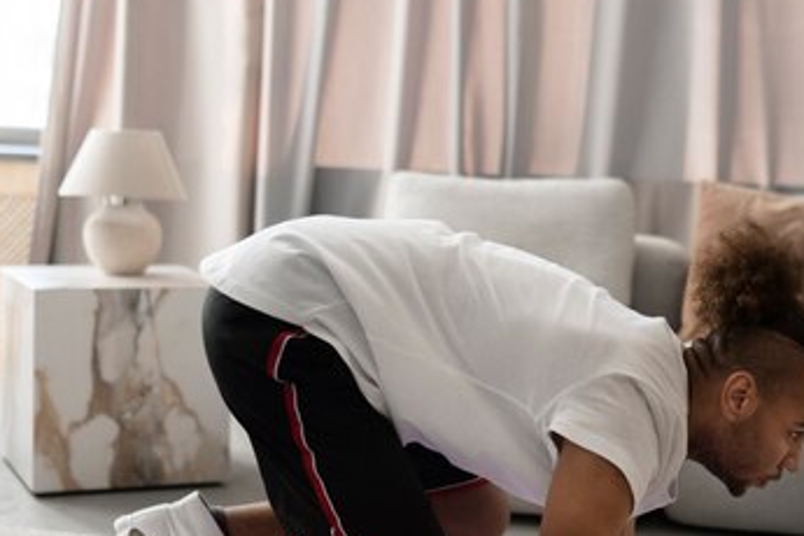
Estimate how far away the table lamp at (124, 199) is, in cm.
374.4
